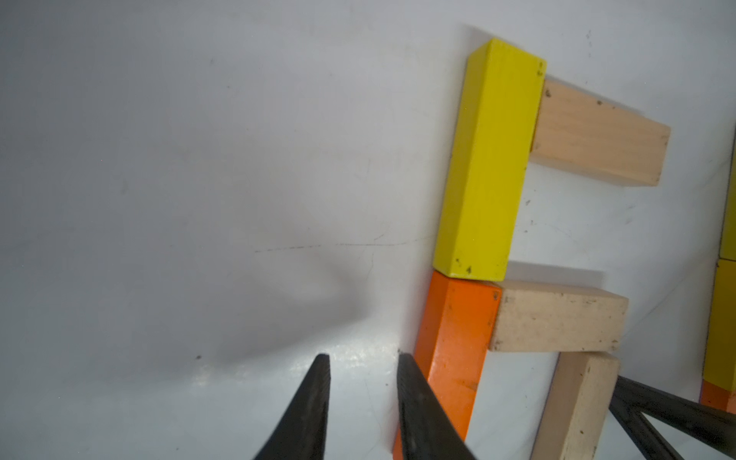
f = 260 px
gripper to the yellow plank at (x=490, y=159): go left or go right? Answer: right
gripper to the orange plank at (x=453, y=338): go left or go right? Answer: right
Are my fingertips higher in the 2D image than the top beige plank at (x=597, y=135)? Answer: No.
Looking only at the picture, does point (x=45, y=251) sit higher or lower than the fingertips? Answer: Point (x=45, y=251) is higher in the picture.
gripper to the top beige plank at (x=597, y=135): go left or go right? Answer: right
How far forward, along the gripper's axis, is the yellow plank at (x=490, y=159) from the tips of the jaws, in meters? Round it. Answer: Still 0.04 meters.
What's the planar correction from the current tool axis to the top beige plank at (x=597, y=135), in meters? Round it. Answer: Go 0.11 meters right and 0.07 meters up.
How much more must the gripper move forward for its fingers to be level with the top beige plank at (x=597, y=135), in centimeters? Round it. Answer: Something like 6 centimeters.
